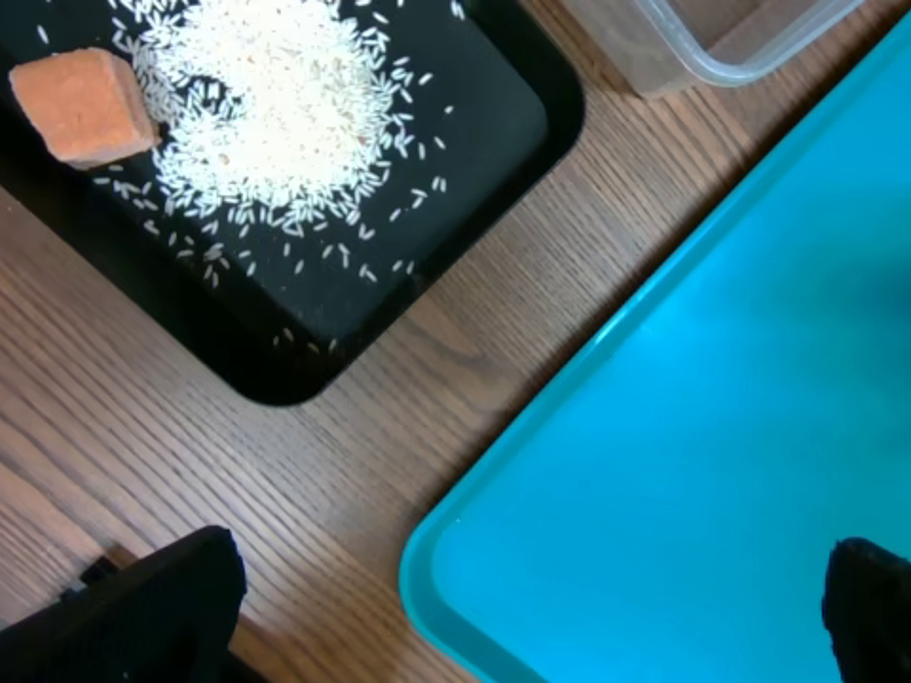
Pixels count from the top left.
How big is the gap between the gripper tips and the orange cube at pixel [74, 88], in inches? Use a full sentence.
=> The orange cube at pixel [74, 88] lies roughly 10.1 in from the fingertips.
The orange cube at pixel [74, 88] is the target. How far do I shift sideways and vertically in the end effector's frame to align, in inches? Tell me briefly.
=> Shift 6.9 in left and 2.3 in up.
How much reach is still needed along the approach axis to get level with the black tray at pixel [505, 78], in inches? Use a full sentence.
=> The gripper's remaining advance to be level with the black tray at pixel [505, 78] is 8.8 in.
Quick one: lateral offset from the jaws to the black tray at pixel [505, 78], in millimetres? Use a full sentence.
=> To line the gripper up with the black tray at pixel [505, 78], it needs to move 13 mm left.
